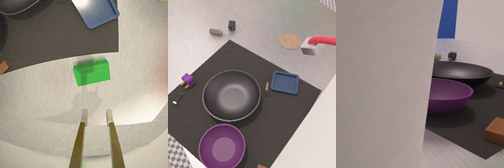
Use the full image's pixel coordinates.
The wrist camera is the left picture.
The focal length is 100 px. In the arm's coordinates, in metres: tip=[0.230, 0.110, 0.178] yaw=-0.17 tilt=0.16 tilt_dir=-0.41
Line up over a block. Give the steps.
Block: at (92, 72)
Where the gripper would land: (89, 74)
Error right in the image ~ 0.006 m
Error up in the image ~ 0.004 m
Image right, in the arm's axes = (cos(yaw), sin(yaw)) = (cos(-0.17), sin(-0.17)) = (0.986, -0.169)
Image up, in the arm's axes = (-sin(yaw), cos(yaw)) = (0.169, 0.986)
Move = error right * image right + error up * image up = 0.006 * (0.986, -0.169) + 0.004 * (0.169, 0.986) = (0.007, 0.003) m
Goal = tip + move = (0.230, 0.110) + (0.007, 0.003) = (0.237, 0.113) m
Length of the move = sqrt(0.007**2 + 0.003**2) = 0.008 m
Lined up already (within 0.02 m)? 0.008 < 0.02, so yes
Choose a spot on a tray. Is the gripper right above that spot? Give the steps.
Tray: at (96, 11)
Where the gripper would land: (89, 74)
Error right in the image ~ 0.019 m
Error up in the image ~ 0.150 m
Image right, in the arm's axes = (cos(yaw), sin(yaw)) = (cos(-0.17), sin(-0.17)) = (0.986, -0.169)
Image up, in the arm's axes = (-sin(yaw), cos(yaw)) = (0.169, 0.986)
Move = error right * image right + error up * image up = 0.019 * (0.986, -0.169) + 0.150 * (0.169, 0.986) = (0.044, 0.145) m
Goal = tip + move = (0.230, 0.110) + (0.044, 0.145) = (0.274, 0.255) m
Length of the move = sqrt(0.044**2 + 0.145**2) = 0.152 m
Lined up (within 0.02 m)? 0.152 >= 0.02, so no
